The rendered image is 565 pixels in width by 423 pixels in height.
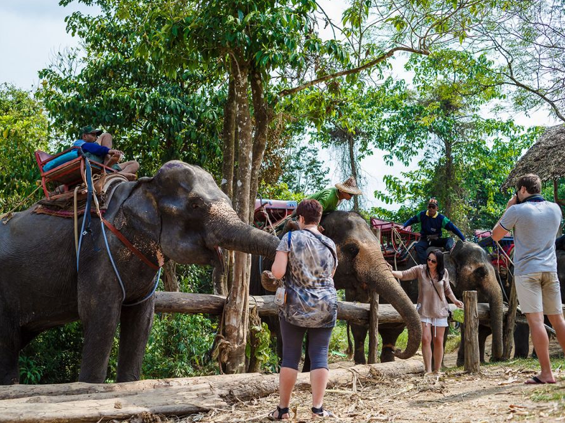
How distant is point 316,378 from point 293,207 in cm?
694

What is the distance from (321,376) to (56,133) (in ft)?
31.6

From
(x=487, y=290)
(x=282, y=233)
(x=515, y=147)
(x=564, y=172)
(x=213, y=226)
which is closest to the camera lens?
(x=213, y=226)

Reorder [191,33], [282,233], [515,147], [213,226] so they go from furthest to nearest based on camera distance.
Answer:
[515,147]
[282,233]
[191,33]
[213,226]

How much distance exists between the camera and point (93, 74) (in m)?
12.0

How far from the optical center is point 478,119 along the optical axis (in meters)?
23.2

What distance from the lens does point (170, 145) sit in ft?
38.9

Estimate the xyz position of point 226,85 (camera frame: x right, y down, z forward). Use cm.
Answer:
(-102, -230, 1160)

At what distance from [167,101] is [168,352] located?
4833 mm

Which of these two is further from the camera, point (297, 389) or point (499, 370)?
point (499, 370)

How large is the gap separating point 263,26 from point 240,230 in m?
3.05

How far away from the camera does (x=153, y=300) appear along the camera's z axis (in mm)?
6500

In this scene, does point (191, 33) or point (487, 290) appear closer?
point (191, 33)

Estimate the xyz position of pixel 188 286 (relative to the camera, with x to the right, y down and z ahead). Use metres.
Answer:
(-1.88, 1.51, 12.69)

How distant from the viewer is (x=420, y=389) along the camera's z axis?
6764 millimetres

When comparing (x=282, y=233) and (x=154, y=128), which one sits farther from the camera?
(x=154, y=128)

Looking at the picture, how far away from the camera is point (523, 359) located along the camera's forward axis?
10.9 meters

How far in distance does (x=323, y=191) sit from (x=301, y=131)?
43.4 feet

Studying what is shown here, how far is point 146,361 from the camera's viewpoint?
26.8 ft

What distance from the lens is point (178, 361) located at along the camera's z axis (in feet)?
27.0

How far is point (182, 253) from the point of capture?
232 inches

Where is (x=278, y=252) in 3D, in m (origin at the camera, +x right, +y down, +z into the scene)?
(-0.03, 0.32, 4.98)

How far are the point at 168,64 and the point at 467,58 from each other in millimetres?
7064
